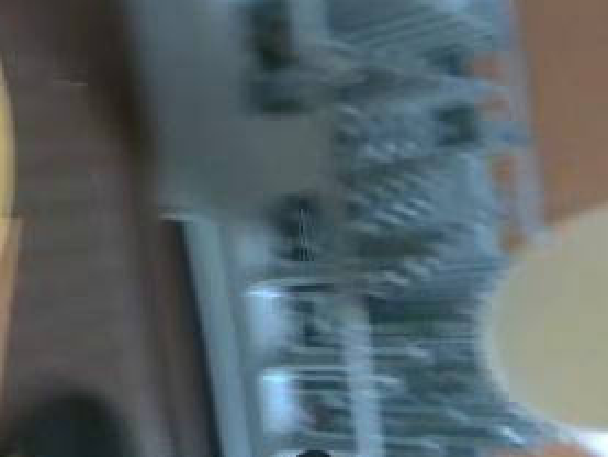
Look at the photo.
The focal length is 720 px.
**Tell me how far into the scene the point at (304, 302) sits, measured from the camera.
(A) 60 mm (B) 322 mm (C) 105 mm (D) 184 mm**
B

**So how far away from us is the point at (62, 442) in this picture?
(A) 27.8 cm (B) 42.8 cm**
A

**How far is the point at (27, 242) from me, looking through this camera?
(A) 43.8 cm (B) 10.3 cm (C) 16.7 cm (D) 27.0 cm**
D

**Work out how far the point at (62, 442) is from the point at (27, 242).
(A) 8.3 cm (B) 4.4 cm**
A

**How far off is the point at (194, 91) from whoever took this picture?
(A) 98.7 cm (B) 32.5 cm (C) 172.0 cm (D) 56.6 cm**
B

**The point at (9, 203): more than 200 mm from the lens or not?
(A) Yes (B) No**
A

